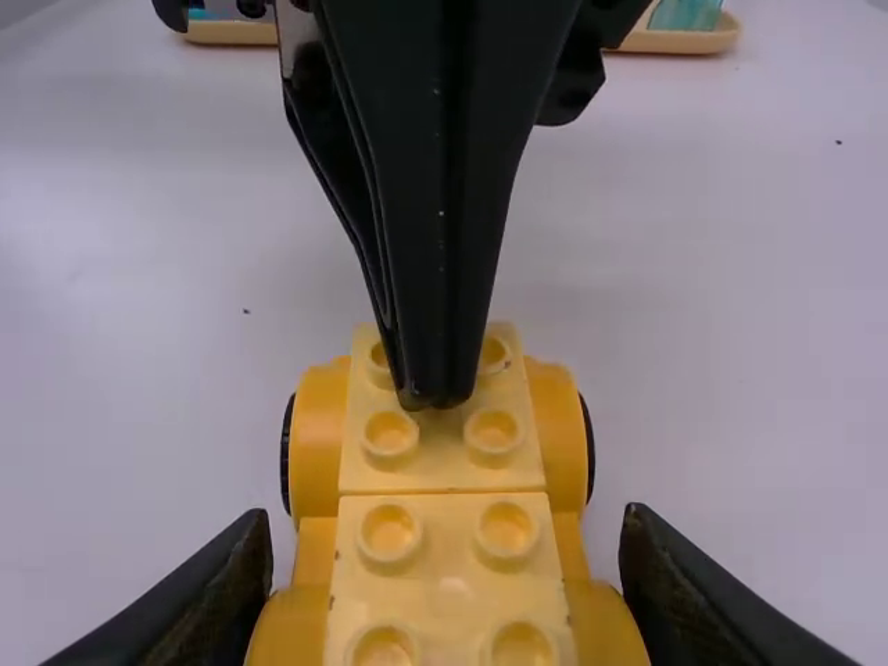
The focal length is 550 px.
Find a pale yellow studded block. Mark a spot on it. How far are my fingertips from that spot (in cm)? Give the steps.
Where the fingertips would meet: pixel (449, 538), depth ~ 9.5 cm
Pale yellow studded block: pixel (448, 579), depth ~ 7.1 cm
Forward = object depth - fingertip depth = 7.1 - 9.5 = -2.4 cm
Right of the fingertips ~ 0.0 cm
Down from the fingertips ~ -0.3 cm
Distance = sqrt(forward**2 + right**2 + down**2) = sqrt((-2.4)**2 + 0.0**2 + (-0.3)**2) = 2.4 cm
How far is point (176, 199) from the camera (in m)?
0.213
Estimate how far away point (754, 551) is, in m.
0.116
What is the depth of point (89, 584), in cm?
10.8
